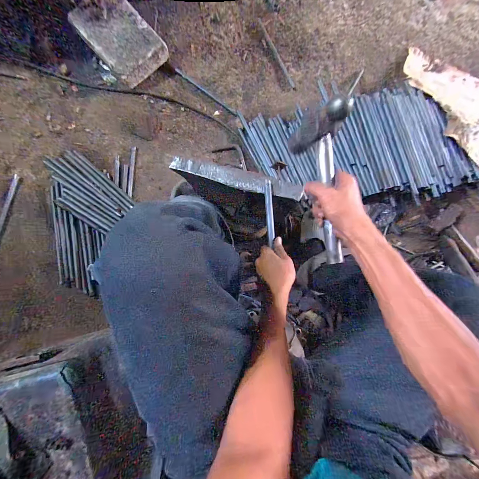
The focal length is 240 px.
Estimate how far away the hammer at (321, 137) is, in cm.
39.9
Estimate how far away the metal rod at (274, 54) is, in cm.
103.4
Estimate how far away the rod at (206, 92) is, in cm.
97.0
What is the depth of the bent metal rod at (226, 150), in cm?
94.4
